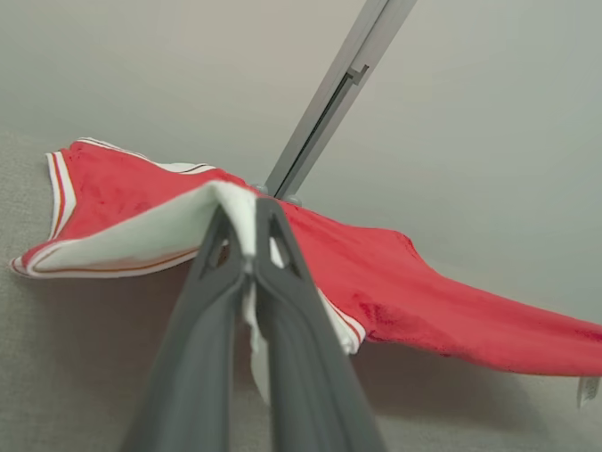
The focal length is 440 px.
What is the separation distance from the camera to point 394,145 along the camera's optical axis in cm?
77.9

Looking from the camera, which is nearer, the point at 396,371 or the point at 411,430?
the point at 411,430

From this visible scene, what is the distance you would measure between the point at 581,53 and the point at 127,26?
2.401 ft

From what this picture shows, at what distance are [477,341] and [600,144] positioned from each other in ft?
2.35

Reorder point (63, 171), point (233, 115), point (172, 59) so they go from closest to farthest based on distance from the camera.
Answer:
point (63, 171) < point (172, 59) < point (233, 115)

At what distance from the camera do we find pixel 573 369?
1.104ft

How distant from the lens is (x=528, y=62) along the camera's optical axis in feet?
2.39

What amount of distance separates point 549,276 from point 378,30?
719 millimetres

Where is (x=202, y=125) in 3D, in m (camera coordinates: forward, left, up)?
(0.679, 0.159, 0.162)

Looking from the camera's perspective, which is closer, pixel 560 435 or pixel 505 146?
pixel 560 435

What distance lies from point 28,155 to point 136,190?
9.5 centimetres

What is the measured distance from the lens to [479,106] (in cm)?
76.1

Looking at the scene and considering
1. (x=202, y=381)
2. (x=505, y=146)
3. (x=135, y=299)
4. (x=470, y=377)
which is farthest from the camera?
(x=505, y=146)

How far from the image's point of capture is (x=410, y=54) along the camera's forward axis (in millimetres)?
684

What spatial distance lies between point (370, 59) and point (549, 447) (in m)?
0.54

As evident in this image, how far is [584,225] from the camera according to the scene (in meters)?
0.97

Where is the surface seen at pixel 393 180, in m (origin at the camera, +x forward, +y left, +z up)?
(0.824, -0.170, 0.085)

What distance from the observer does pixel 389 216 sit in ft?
2.87

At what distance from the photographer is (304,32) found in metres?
0.63

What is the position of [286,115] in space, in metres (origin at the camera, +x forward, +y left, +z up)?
(0.702, 0.025, 0.181)

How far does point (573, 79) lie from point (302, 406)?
34.69 inches

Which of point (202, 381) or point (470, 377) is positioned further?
point (470, 377)

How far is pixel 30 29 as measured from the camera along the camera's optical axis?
54.1cm
